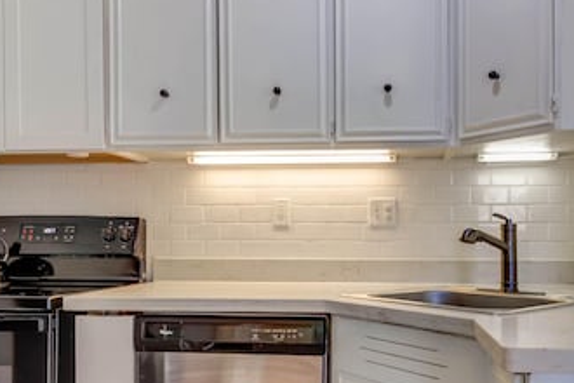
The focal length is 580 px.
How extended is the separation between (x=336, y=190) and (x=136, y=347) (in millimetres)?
987

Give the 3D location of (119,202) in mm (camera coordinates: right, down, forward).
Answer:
(-682, 53, 2445)

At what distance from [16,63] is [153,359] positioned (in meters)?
1.20

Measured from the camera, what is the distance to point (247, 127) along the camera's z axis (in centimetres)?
206

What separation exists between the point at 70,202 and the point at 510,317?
1.85 m

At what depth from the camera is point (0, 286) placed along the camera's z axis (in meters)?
2.17

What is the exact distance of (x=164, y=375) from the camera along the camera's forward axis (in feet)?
5.73

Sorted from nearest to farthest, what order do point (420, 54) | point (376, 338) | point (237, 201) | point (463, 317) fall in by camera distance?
point (463, 317), point (376, 338), point (420, 54), point (237, 201)

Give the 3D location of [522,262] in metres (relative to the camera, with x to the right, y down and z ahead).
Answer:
(0.91, 0.27, 2.18)

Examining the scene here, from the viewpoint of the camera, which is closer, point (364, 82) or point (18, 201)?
point (364, 82)

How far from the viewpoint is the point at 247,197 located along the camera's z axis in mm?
2378

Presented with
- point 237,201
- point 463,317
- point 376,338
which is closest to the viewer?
point 463,317

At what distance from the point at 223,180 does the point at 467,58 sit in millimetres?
1045

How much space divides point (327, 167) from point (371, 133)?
0.38 meters

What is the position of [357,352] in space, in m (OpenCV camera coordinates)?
(0.20, 0.46, 1.63)

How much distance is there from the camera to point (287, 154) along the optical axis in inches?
85.0

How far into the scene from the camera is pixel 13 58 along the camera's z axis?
2212 mm

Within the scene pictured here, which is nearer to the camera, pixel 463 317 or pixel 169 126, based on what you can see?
pixel 463 317

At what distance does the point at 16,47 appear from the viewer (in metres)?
2.21

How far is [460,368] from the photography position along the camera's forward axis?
1.33 metres

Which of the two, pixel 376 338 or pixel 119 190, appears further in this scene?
pixel 119 190

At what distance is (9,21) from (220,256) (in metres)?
1.13

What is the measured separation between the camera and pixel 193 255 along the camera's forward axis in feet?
7.81
